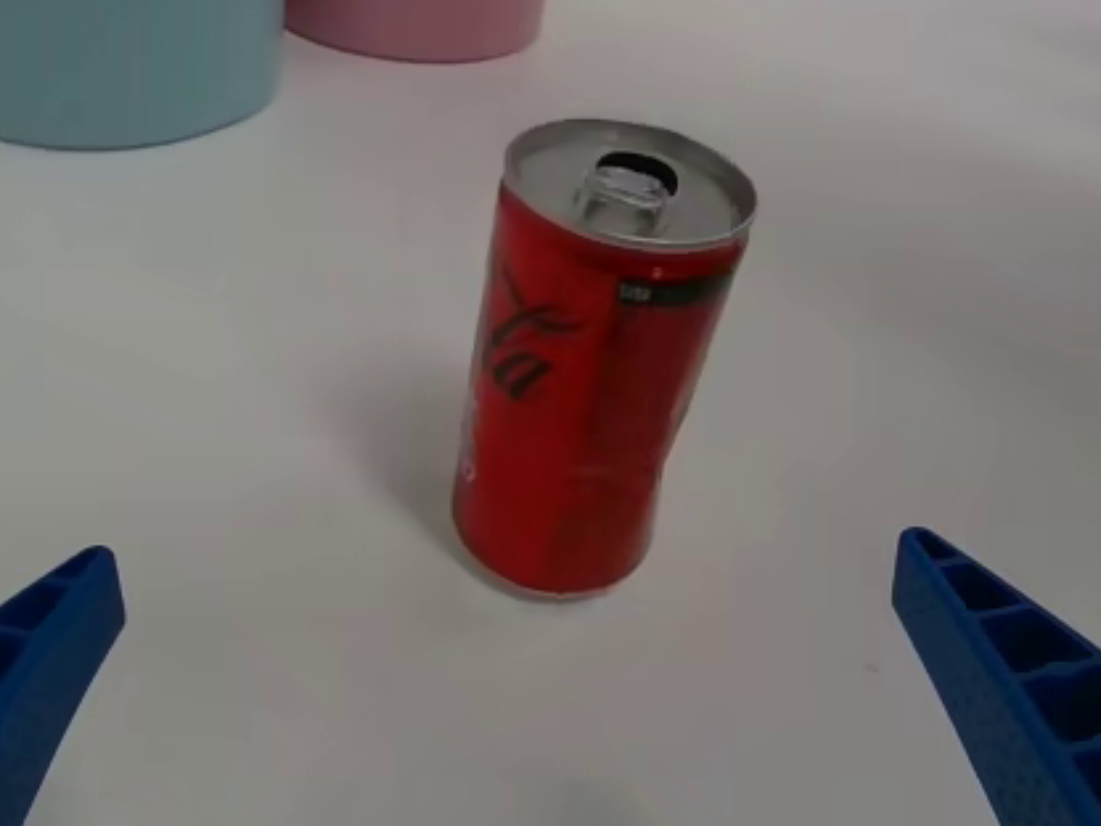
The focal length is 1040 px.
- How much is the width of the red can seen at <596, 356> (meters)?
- 0.048 m.
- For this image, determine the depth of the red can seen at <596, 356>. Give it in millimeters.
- 205 mm.
